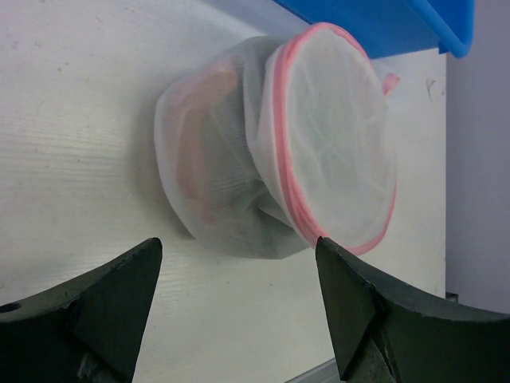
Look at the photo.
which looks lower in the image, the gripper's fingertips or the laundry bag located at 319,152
the gripper's fingertips
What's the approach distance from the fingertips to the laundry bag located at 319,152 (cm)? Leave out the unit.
7.5
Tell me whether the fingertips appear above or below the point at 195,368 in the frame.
above
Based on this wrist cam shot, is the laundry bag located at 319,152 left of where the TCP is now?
no
